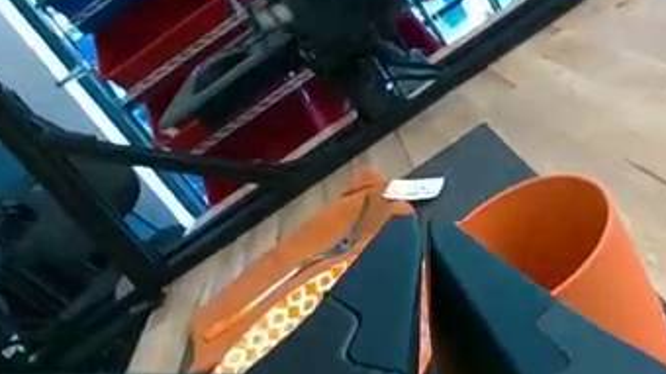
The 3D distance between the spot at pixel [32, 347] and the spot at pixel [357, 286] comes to 91.2 cm.
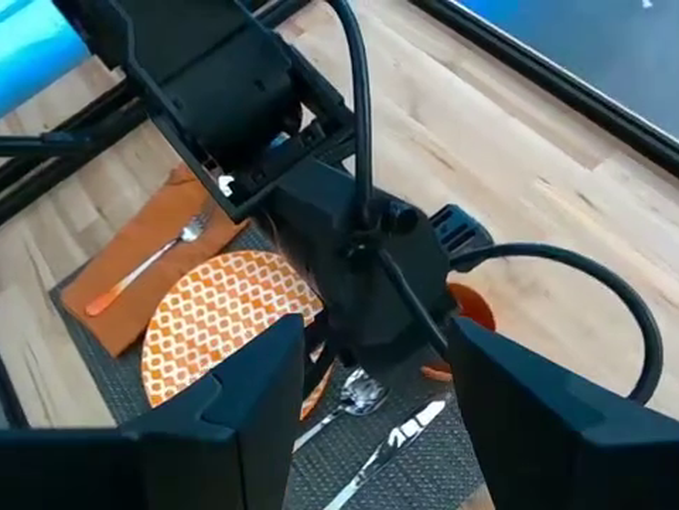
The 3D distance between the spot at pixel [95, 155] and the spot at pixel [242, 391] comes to 70.3 cm.
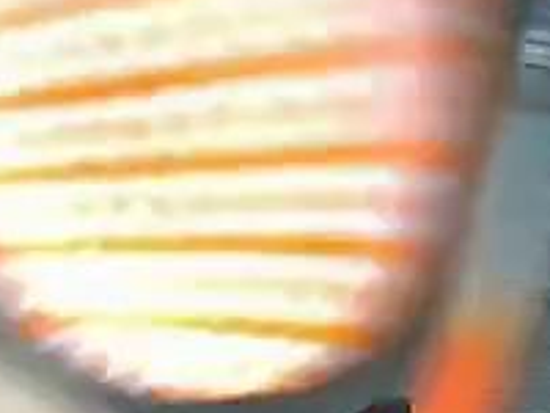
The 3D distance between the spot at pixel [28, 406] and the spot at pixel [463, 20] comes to 28.5 cm.
